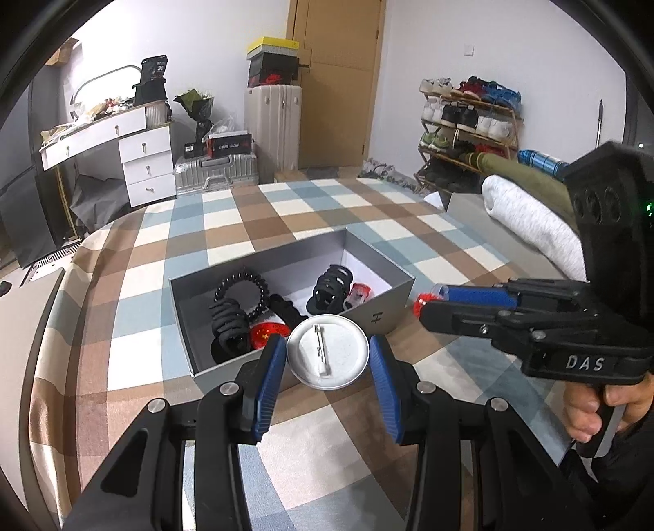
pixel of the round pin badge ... column 327, row 353
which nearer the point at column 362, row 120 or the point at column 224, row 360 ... the point at column 224, row 360
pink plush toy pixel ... not visible
